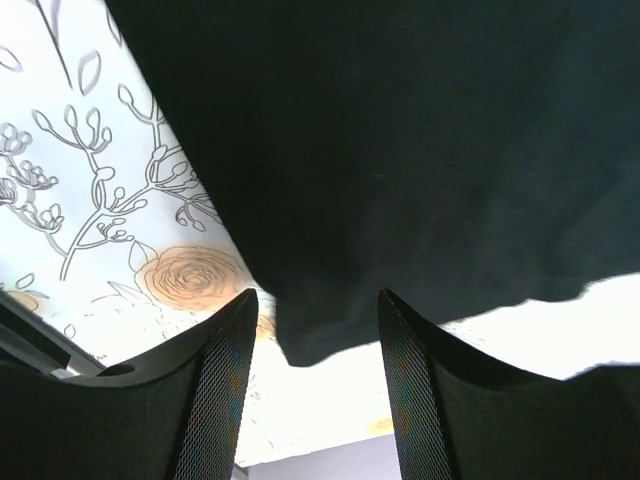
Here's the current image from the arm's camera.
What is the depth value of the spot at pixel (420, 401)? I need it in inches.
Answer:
3.3in
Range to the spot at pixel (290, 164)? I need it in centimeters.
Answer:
12.2cm
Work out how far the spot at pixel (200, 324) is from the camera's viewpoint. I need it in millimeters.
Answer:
104mm
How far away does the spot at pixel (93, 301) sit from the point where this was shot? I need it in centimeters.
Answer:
15.2cm
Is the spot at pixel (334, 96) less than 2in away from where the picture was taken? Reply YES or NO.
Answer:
NO
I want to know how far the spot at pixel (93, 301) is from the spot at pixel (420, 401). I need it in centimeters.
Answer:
13.1cm
